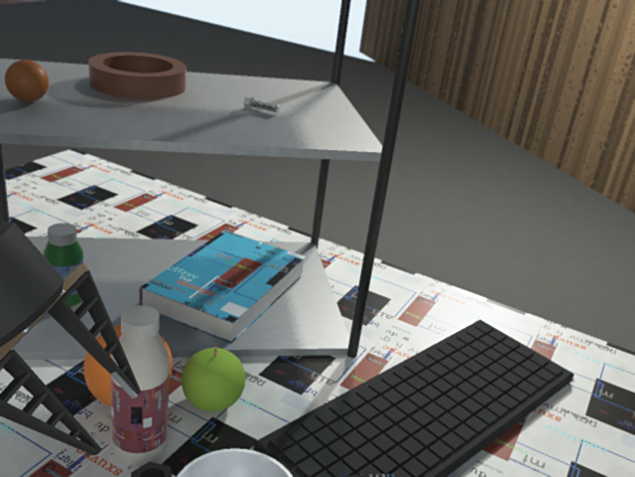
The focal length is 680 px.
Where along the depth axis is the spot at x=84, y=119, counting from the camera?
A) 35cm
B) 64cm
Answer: B) 64cm
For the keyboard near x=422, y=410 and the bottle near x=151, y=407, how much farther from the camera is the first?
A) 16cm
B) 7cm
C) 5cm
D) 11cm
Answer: D) 11cm
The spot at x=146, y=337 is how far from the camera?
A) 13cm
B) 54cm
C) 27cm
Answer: B) 54cm
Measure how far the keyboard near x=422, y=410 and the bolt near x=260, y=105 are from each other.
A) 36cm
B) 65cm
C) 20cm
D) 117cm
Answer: A) 36cm
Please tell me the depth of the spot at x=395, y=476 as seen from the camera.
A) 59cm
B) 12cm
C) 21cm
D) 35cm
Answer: A) 59cm
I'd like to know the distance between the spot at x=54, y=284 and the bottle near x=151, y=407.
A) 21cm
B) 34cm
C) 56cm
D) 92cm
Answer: A) 21cm
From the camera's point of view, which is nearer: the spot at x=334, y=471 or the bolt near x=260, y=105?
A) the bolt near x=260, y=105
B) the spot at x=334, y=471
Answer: B) the spot at x=334, y=471
